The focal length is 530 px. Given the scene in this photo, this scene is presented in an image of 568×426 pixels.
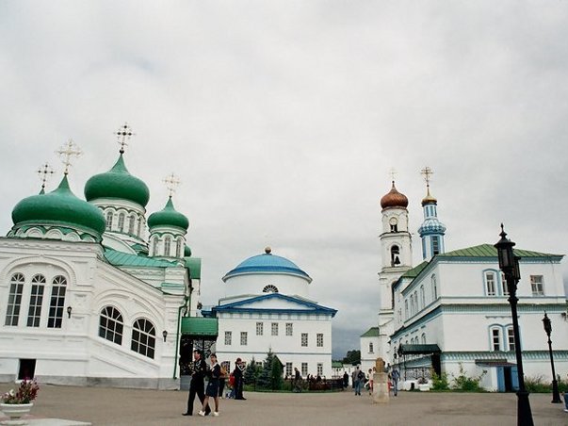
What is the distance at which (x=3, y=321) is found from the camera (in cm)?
2564

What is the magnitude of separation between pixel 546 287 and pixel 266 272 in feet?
83.6

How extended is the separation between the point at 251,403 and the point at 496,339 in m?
19.8

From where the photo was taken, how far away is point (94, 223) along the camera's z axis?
95.9ft

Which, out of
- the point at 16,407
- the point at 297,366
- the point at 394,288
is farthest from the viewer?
the point at 394,288

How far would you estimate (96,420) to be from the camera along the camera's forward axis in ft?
34.5

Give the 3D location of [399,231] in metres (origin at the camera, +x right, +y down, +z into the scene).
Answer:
(12.78, 2.03, 57.91)

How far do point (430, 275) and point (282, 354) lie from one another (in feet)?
49.1

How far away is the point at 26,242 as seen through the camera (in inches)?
1043

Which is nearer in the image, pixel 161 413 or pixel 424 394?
pixel 161 413

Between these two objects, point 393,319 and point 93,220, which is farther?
point 393,319

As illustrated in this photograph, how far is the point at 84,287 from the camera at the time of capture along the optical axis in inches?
1051

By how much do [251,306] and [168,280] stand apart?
12493mm

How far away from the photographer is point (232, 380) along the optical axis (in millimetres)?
21662

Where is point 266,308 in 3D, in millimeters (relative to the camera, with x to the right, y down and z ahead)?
(-1530, 8201, 45110)

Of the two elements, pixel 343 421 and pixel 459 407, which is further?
pixel 459 407

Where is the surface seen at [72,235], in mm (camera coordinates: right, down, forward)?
(-11334, 1188, 28255)

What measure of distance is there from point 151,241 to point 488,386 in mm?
26727

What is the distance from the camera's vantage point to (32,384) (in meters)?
9.39

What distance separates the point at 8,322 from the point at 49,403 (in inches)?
524

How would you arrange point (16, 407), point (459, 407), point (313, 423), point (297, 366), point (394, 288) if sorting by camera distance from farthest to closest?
point (394, 288) → point (297, 366) → point (459, 407) → point (313, 423) → point (16, 407)

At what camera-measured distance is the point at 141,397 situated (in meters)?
19.0

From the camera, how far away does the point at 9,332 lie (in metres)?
25.5
